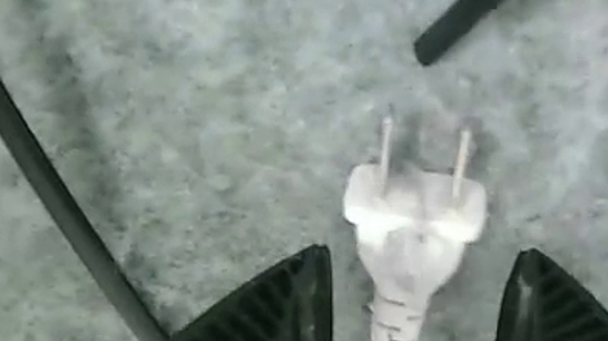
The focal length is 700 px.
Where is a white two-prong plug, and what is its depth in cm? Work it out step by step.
Pixel: (415, 219)
Edge pixels: (346, 194), (460, 261)
Span in the image = √((460 − 346)² + (261 − 194)²) = 132 px
Physical span ≈ 2.5 cm
Depth = focal length × physical span ÷ span in the image = 700 × 2.5 ÷ 132 = 13.3 cm
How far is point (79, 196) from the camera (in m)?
0.13
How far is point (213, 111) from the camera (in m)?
0.13
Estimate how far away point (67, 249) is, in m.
0.14
